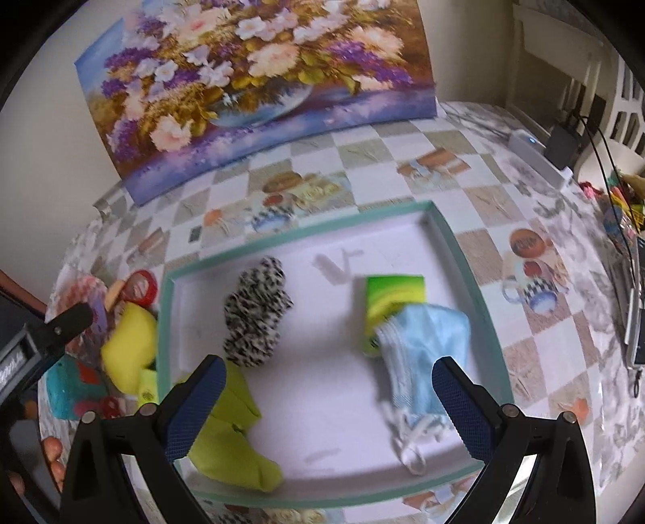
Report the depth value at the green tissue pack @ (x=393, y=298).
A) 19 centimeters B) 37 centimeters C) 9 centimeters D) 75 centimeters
A
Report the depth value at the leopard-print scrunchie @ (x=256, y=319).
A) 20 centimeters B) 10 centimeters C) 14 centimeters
A
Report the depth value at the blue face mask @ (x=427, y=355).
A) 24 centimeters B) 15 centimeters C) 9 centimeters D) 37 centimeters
B
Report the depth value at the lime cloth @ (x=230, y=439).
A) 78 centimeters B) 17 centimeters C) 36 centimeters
B
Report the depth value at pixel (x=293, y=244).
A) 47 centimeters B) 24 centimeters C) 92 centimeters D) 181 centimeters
B
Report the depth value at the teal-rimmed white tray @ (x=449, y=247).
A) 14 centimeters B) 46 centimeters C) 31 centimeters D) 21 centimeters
D
